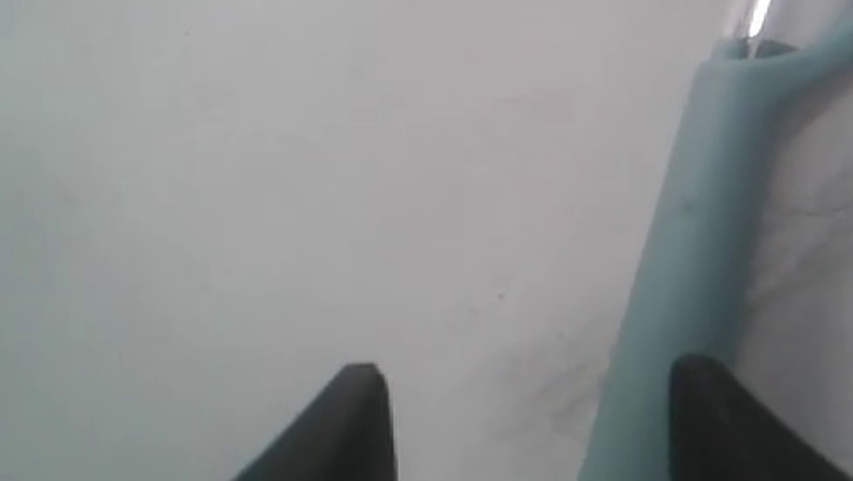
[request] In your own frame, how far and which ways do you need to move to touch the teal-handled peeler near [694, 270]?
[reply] 0.030 metres right, 0.010 metres up and 0.034 metres forward in the gripper frame.
